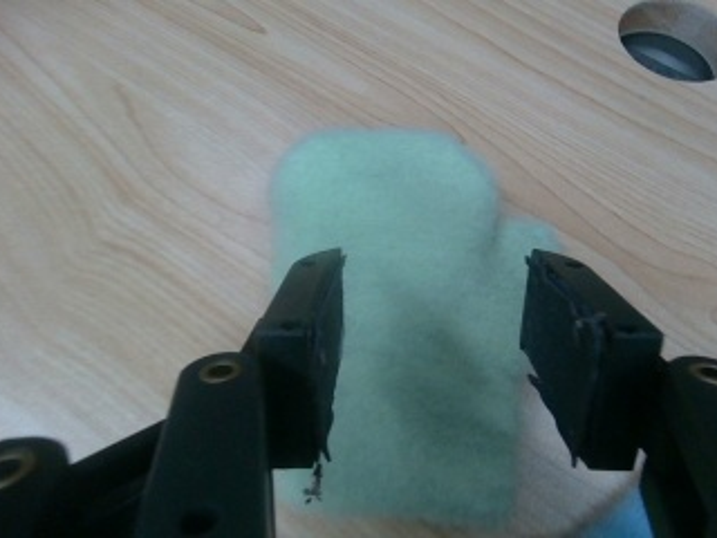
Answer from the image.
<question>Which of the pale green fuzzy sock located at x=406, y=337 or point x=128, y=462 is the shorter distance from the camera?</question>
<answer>point x=128, y=462</answer>
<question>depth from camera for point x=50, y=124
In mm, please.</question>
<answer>about 188 millimetres</answer>
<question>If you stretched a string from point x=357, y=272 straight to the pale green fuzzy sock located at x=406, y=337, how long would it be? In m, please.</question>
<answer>about 0.021 metres</answer>
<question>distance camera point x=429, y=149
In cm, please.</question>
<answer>about 13.5 centimetres</answer>
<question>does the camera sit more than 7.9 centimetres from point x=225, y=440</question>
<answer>no</answer>
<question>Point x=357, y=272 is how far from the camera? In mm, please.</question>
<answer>about 119 millimetres</answer>
